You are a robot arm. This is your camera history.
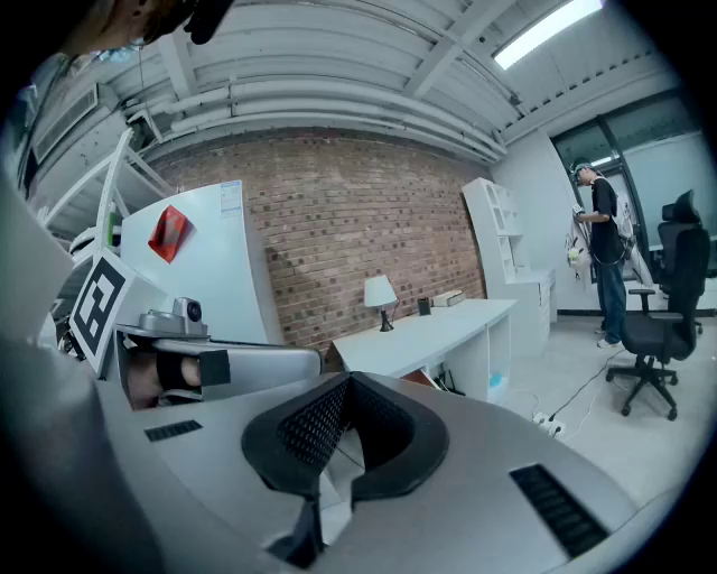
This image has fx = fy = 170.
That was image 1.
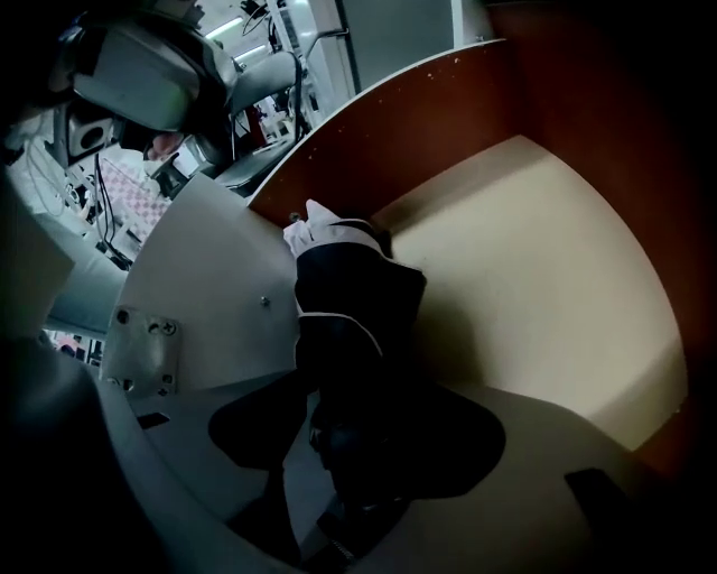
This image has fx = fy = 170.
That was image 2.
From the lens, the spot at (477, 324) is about 4.3 inches away.
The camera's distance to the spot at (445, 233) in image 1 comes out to 61.2 inches.
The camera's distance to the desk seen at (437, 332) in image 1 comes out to 34.1 inches.
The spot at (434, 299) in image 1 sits 55.5 inches from the camera.
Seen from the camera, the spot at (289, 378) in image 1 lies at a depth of 3.7 inches.
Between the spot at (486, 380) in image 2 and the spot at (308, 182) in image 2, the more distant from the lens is the spot at (308, 182) in image 2.
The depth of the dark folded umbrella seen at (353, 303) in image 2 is 4.2 inches.
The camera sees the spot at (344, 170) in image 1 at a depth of 48.1 inches.
